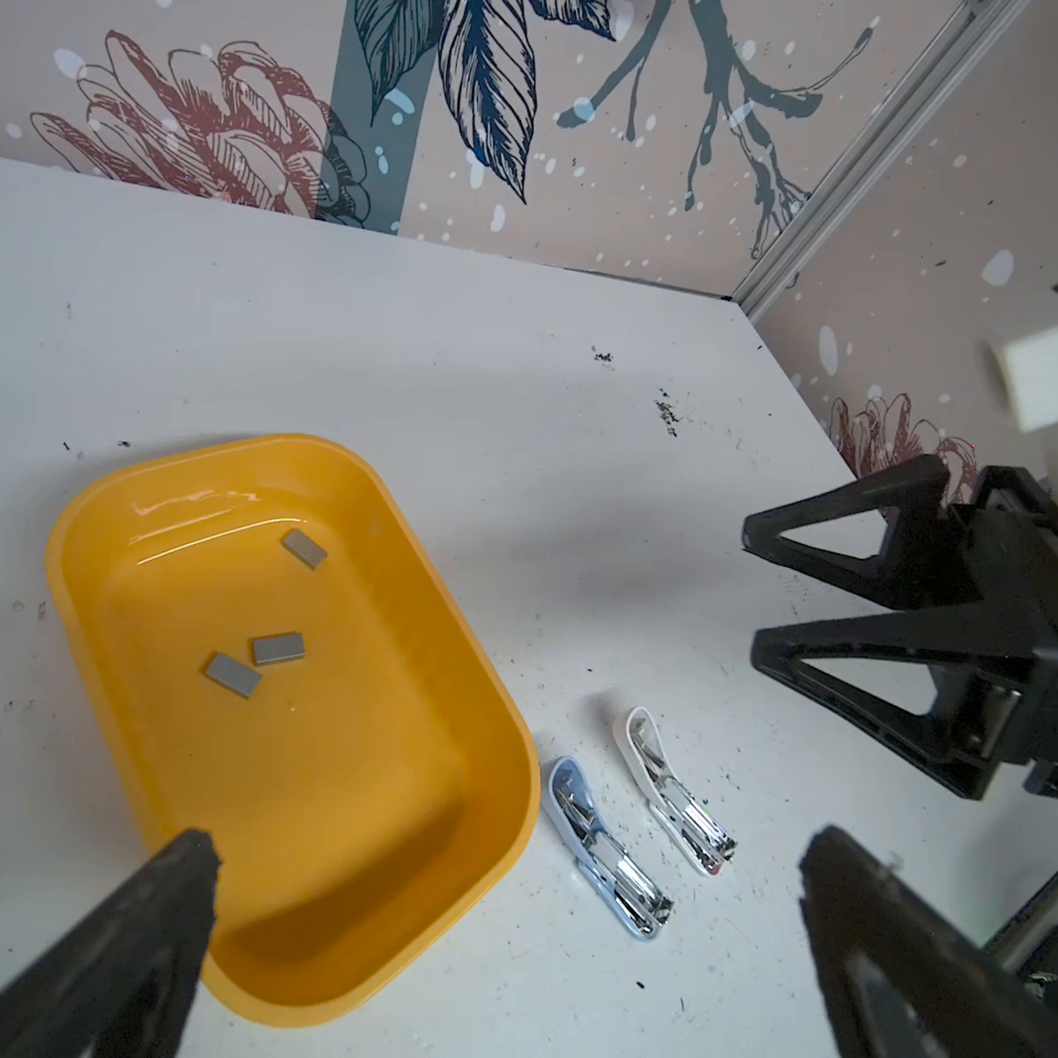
Question: width of the yellow tray at (397, 825)? Tell me briefly.
Answer: Close to 17.2 cm.

Question: how long the yellow tray at (397, 825) is? Answer in a sentence.
Answer: That's around 24.9 cm.

Question: What's the camera's distance to the yellow tray at (397, 825)? Answer in a sentence.
Answer: The camera is 31.8 cm from the yellow tray at (397, 825).

